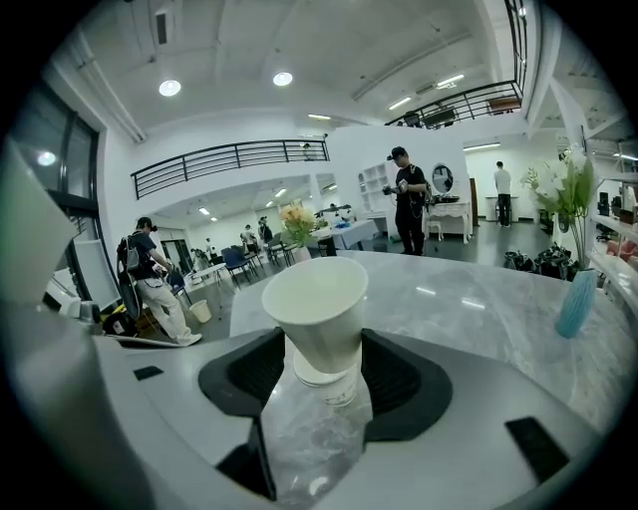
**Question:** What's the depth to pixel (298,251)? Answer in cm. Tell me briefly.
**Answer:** Looking through the camera, pixel (298,251) is about 55.3 cm away.

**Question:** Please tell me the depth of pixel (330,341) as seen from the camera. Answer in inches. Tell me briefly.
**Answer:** The z-distance from the camera to pixel (330,341) is 2.9 in.

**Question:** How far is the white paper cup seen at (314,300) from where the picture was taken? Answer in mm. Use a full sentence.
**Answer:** Seen from the camera, the white paper cup seen at (314,300) lies at a depth of 77 mm.

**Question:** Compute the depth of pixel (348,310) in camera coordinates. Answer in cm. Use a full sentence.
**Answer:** From where the picture was taken, pixel (348,310) is about 6.6 cm away.

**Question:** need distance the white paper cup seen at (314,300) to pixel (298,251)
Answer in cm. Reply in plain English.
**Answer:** Straight-line distance, the white paper cup seen at (314,300) to pixel (298,251): 48.7 cm.

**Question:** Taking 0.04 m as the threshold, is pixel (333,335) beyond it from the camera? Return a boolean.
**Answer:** true

